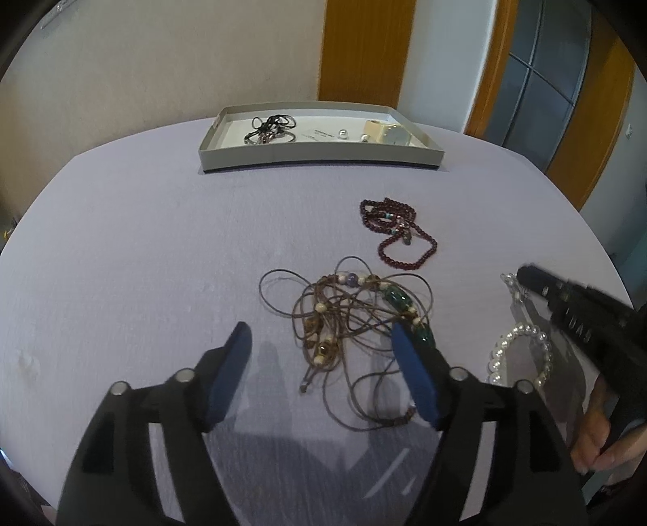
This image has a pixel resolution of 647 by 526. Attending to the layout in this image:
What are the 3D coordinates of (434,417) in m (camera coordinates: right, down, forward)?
(0.035, 0.048, 0.062)

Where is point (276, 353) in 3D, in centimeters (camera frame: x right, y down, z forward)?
(-2.6, 4.8, 12.9)

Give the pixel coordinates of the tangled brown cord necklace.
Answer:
[355, 319]

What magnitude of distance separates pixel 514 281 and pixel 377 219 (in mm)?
141

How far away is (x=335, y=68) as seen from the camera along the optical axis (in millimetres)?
349

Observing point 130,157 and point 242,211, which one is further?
point 130,157

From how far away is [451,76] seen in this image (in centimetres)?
36.5

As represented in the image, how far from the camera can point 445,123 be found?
460mm

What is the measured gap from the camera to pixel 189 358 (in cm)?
12.0

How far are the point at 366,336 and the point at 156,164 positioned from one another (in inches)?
12.82

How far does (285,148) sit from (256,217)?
0.094 metres

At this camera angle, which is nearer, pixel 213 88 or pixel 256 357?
pixel 256 357

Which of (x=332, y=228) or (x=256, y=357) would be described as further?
(x=332, y=228)

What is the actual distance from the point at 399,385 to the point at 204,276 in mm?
141

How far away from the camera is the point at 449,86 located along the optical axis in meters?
0.386

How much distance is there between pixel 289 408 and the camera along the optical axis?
0.361 ft

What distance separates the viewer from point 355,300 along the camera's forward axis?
0.507 feet

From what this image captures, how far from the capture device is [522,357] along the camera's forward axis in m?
0.130
